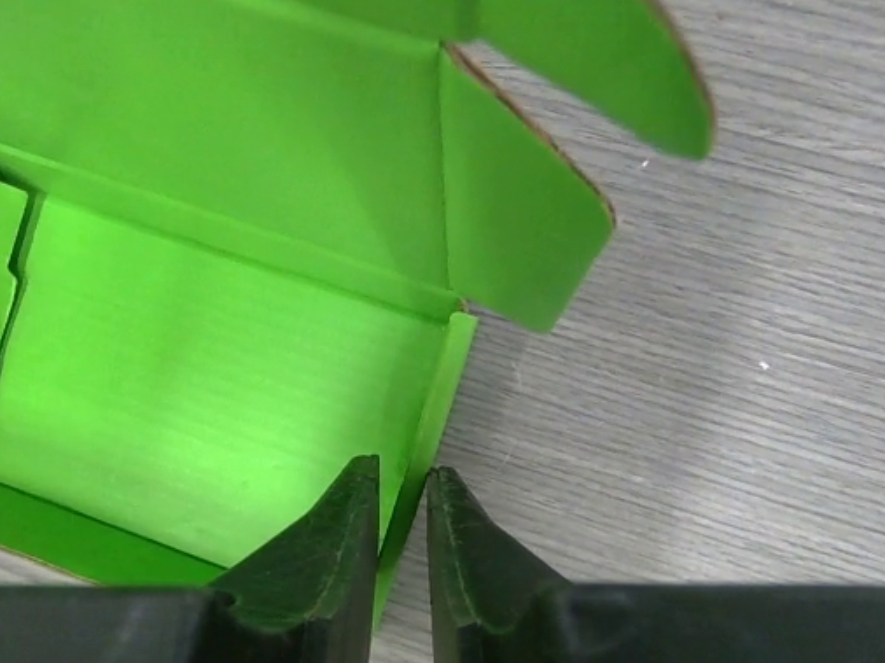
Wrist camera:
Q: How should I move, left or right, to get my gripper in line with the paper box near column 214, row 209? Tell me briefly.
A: Left, I think.
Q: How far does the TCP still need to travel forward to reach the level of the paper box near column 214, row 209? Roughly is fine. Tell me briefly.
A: 4 cm.
